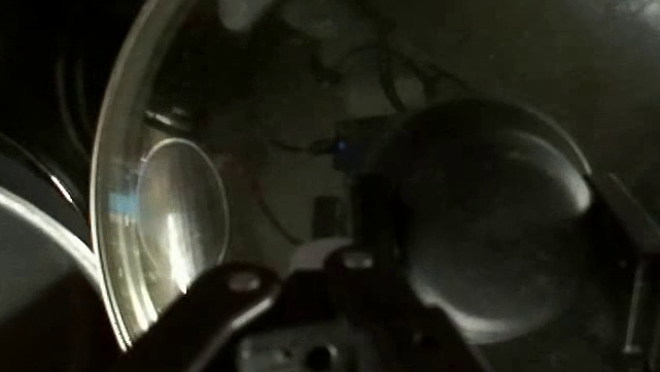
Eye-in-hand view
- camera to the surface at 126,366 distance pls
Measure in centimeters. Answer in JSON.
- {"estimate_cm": 10.2}
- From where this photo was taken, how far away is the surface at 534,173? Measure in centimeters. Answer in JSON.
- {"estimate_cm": 15.6}
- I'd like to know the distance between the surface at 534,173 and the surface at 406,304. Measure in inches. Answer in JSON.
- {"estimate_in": 2.4}
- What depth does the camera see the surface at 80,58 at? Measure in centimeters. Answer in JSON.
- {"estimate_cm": 31.1}
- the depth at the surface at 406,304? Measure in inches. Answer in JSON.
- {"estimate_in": 4.2}
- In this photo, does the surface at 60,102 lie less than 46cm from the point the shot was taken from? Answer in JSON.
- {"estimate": true}
